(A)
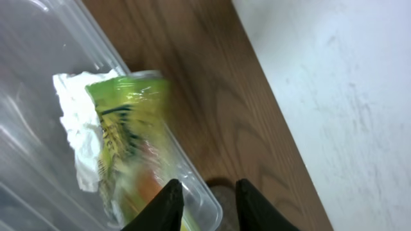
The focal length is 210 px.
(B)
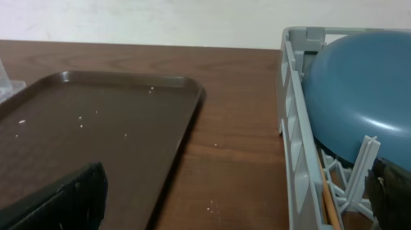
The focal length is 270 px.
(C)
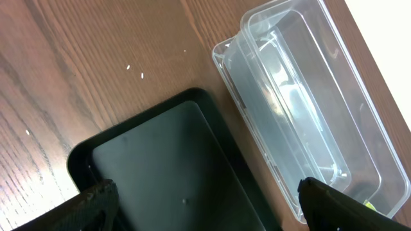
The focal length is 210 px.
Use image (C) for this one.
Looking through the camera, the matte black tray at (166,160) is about 291 millimeters away.
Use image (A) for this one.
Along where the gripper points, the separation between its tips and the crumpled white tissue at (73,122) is 124 millimeters.
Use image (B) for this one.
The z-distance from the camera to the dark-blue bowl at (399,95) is 252 millimeters.
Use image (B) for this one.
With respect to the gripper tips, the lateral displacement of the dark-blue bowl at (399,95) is 158 millimeters to the right.
